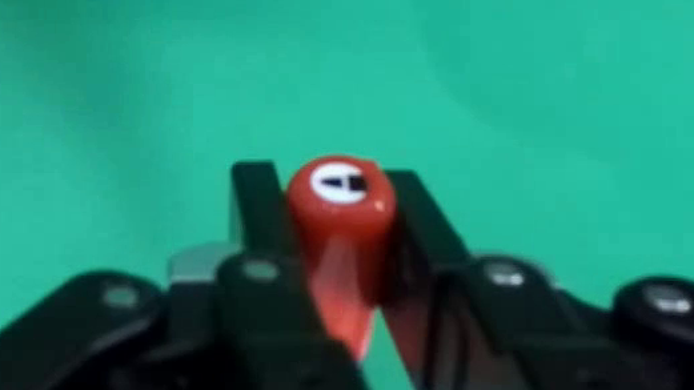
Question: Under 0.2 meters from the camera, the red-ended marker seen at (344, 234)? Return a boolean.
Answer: True

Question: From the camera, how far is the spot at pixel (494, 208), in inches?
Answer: 18.6 inches

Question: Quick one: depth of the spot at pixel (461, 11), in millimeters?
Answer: 441 millimeters

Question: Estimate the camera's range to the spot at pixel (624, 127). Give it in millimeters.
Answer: 495 millimeters

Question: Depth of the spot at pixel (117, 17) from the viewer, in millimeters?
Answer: 371 millimeters

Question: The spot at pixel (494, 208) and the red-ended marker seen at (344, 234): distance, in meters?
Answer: 0.325 meters

